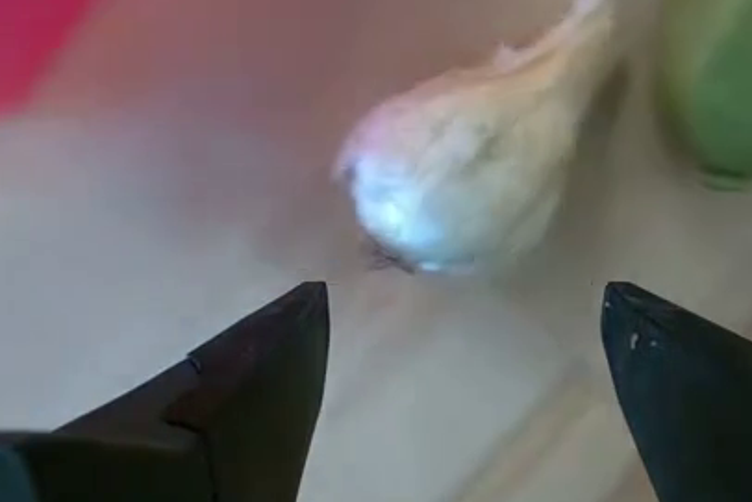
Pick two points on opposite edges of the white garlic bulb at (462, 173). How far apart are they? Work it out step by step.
Physical size: about 4.9 cm
Edge pixels: (363, 229), (589, 102)
Size in pixels = sqrt((589 - 363)^2 + (229 - 102)^2) = 259 px
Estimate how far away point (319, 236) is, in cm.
13.6
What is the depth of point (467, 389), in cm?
14.6
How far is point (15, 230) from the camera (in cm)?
13.4
